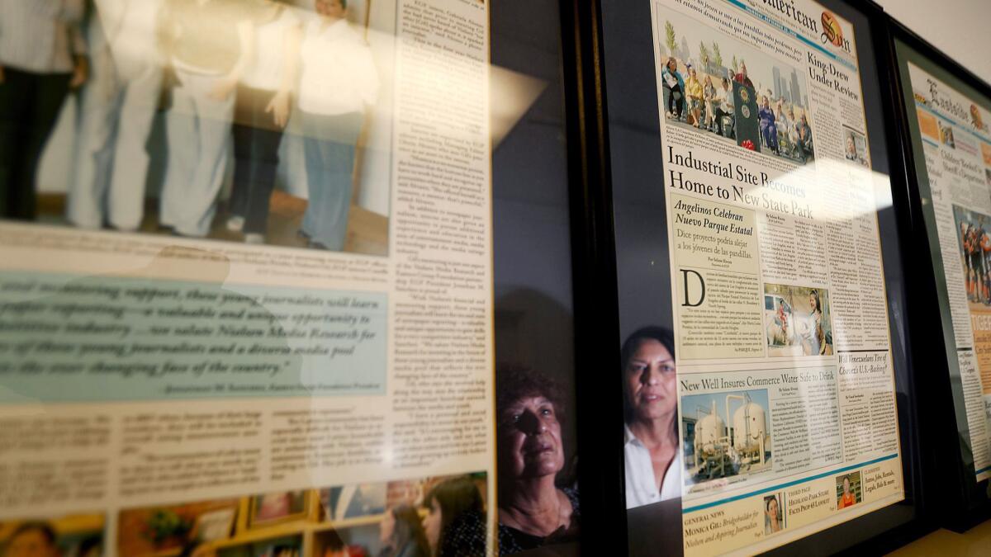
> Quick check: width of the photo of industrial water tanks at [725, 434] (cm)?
10.1 cm.
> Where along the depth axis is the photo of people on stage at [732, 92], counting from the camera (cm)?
60.5 cm.
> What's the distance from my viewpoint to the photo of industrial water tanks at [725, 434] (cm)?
52.8 cm.
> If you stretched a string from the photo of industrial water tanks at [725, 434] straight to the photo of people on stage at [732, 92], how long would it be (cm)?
35.2 cm.
